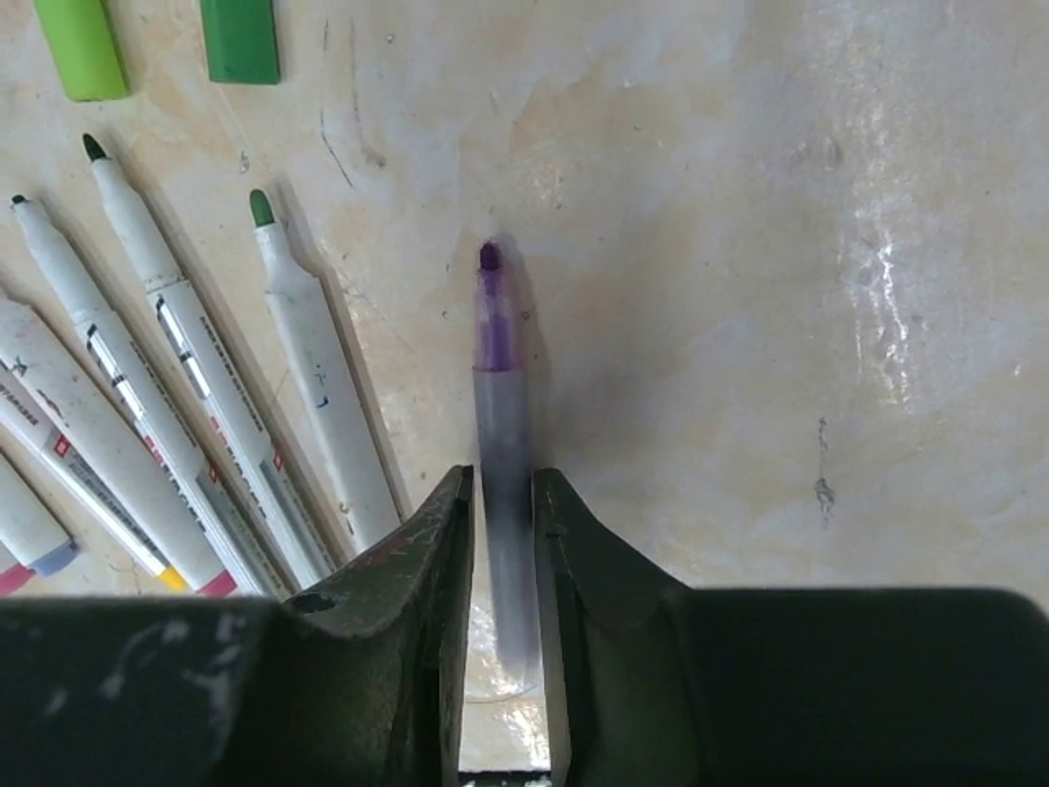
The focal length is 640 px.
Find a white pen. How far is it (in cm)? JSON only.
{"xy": [194, 340], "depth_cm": 14.9}
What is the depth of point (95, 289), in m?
0.155
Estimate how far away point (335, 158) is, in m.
0.132
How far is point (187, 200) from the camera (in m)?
0.143
